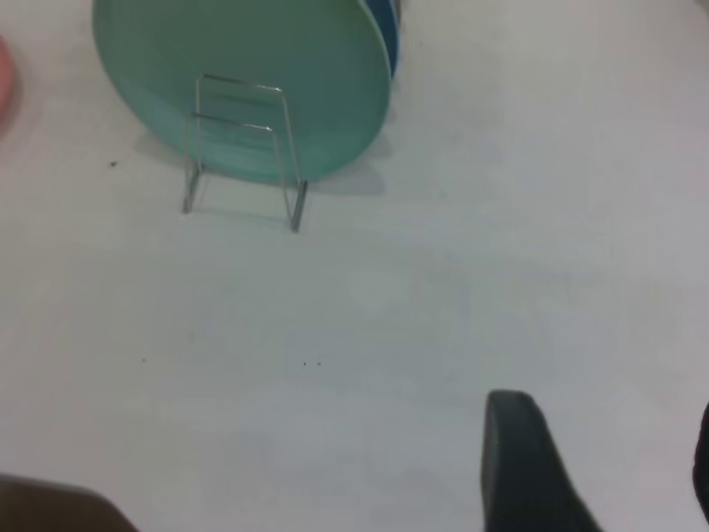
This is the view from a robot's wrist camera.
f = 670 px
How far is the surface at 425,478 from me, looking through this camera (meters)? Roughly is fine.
The depth is 0.42 m.

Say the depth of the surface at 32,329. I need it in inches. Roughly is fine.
18 in, roughly.

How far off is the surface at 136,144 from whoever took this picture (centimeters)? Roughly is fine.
54 cm, roughly.

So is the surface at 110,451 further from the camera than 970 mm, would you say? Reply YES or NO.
NO.

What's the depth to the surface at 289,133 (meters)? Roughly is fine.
Close to 0.47 m.

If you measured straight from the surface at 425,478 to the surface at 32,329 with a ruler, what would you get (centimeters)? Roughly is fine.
approx 28 cm

